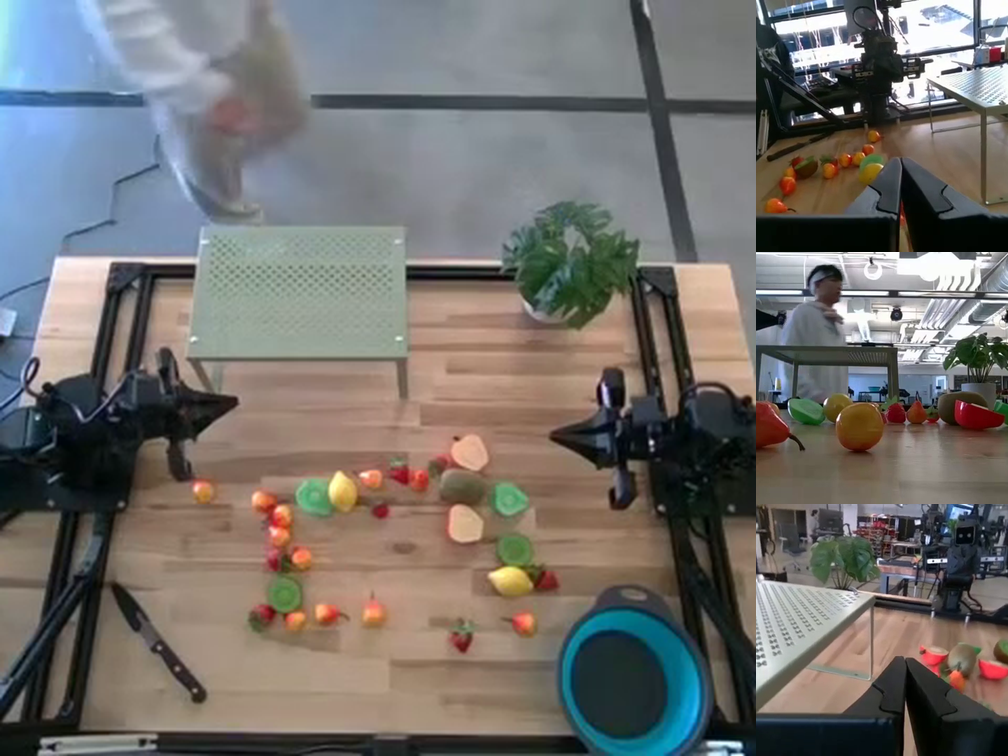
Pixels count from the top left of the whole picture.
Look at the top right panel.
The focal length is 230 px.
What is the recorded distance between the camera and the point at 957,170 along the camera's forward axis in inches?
17.40

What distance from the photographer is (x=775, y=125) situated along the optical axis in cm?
75.0

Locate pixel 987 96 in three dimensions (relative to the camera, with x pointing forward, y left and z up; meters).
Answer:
(0.343, -0.162, 0.045)

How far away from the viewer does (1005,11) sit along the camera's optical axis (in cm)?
342.4

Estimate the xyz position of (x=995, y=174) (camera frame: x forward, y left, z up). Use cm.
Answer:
(41.1, -20.6, -8.9)

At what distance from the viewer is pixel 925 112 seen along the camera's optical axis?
772 millimetres

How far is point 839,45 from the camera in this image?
139.26 inches

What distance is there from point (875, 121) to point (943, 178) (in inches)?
14.96

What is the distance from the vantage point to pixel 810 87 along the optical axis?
1239mm

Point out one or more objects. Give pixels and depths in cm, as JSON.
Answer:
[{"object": "fruit", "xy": [871, 162], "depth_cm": 46.5}]

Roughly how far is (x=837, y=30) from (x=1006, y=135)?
3.44m

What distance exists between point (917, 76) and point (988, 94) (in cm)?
27.3

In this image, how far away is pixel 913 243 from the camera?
80 mm

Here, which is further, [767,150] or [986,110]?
[767,150]

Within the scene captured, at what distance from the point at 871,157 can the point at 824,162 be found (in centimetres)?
11.0

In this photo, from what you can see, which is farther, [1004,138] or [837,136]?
[837,136]

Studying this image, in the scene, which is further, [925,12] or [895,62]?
[925,12]

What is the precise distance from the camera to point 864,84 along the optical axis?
58.4cm
